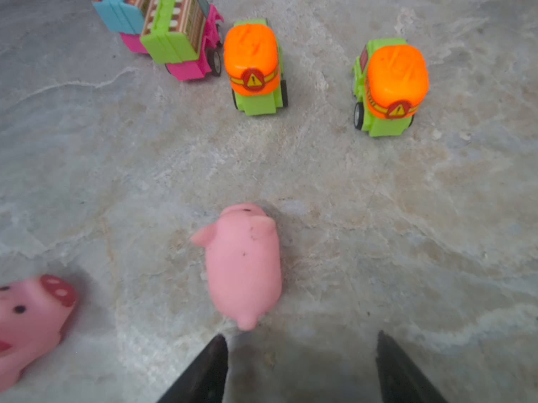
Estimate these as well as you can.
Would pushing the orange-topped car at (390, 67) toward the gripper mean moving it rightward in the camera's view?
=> No.
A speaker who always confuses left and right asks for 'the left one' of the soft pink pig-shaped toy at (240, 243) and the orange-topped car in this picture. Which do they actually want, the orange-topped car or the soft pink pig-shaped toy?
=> The orange-topped car.
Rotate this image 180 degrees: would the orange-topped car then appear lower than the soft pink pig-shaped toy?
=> Yes.
